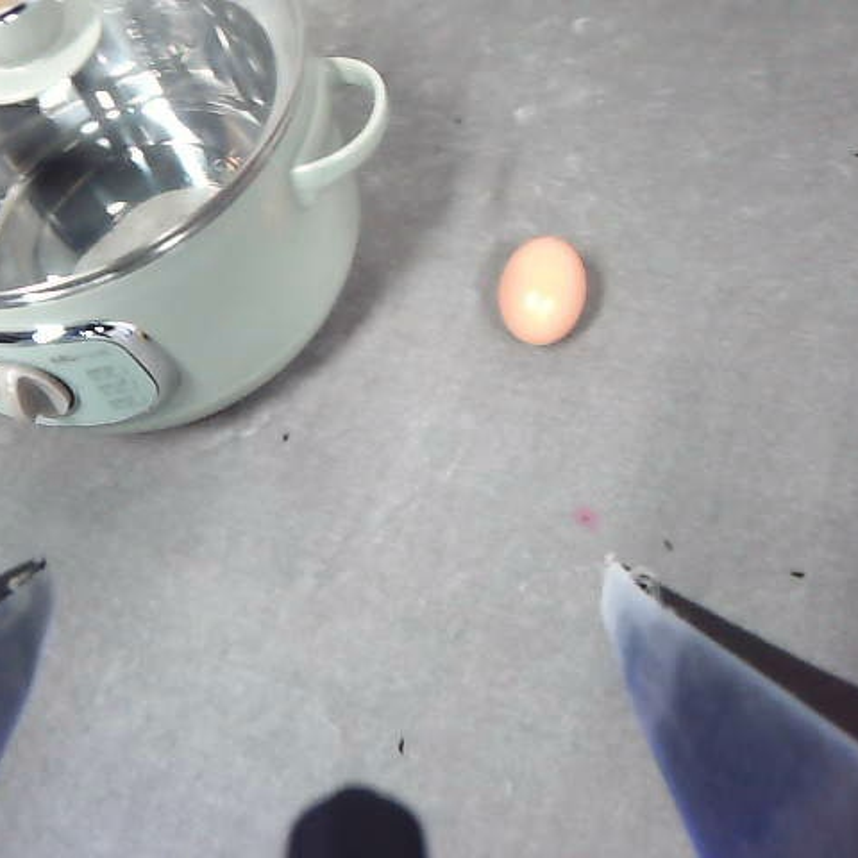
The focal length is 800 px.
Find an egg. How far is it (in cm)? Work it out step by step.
Location: (542, 290)
Edge pixels: (543, 236), (543, 344)
Apparent span = 344 - 236 = 108 px
Real span: about 5.5 cm
Distance from the camera = focal length * real span / apparent span = 800 * 5.5 / 108 = 40.7 cm
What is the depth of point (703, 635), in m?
0.106
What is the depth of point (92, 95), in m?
0.447
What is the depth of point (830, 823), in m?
0.084
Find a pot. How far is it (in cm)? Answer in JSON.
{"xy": [145, 267], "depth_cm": 32.7}
